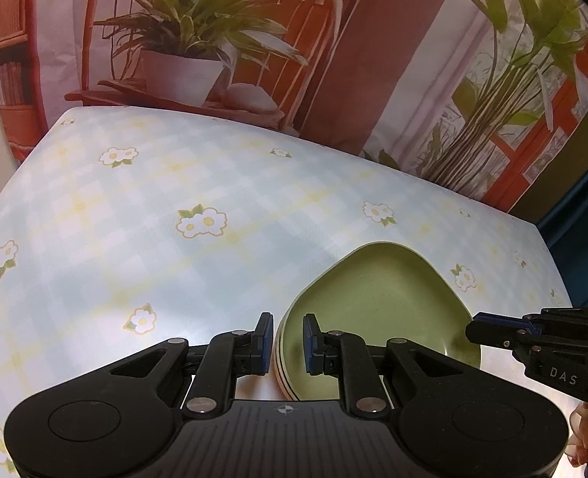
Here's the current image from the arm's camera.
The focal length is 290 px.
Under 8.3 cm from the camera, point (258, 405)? yes
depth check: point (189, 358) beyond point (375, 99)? no
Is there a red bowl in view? no
